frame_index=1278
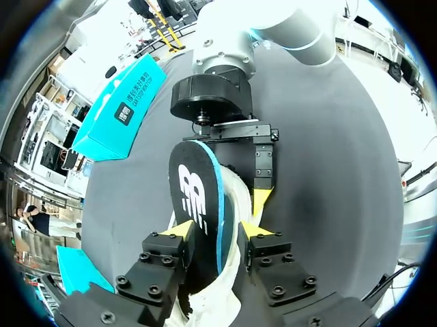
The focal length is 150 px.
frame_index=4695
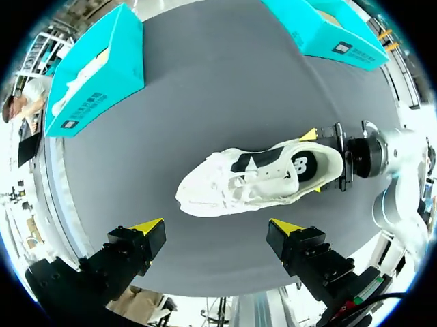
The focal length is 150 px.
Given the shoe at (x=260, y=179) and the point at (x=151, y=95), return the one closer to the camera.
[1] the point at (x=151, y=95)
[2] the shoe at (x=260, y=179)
2
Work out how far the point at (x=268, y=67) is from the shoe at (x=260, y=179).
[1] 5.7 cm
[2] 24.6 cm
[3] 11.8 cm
2
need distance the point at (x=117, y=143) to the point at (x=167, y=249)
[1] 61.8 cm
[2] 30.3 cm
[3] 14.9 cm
2
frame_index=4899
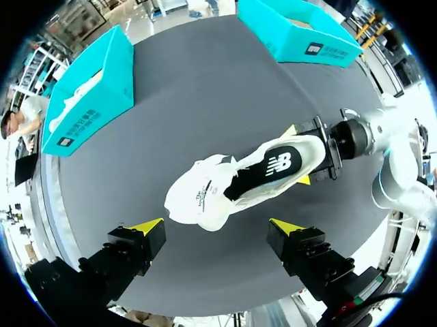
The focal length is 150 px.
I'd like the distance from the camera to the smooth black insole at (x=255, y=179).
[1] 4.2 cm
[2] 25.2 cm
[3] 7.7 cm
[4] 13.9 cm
2
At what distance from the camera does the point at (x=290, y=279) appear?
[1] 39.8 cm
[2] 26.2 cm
2
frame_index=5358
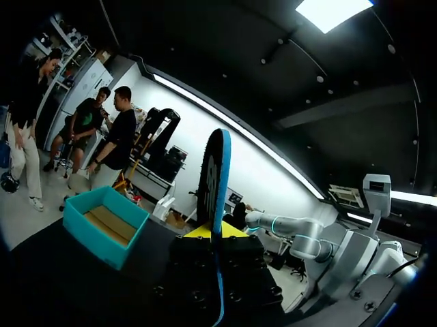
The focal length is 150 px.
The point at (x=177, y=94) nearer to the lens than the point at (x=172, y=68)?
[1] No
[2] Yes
1
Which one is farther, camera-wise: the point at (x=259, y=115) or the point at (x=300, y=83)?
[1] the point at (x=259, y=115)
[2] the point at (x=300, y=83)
1
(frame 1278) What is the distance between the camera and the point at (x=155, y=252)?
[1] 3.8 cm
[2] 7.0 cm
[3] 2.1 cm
2
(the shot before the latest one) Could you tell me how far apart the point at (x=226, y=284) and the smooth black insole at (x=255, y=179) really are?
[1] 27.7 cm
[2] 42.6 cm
1
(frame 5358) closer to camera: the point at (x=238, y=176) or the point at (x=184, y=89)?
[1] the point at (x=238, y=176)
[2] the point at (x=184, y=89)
2
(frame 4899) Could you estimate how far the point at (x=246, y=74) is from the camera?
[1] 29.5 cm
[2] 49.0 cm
1
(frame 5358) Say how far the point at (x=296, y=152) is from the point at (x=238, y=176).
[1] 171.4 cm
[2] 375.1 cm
1
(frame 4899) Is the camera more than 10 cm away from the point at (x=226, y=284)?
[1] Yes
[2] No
1
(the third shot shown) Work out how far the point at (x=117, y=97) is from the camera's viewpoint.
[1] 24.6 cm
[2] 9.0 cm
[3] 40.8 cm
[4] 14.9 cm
1
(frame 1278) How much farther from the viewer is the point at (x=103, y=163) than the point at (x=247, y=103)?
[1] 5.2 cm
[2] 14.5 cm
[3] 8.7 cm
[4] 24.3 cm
4
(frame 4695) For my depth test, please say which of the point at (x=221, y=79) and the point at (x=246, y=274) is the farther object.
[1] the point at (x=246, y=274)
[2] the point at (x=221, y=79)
1
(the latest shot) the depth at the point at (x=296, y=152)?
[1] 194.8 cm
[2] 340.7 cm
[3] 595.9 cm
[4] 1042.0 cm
2
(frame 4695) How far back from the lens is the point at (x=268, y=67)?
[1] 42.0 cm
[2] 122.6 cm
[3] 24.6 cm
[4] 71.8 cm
3
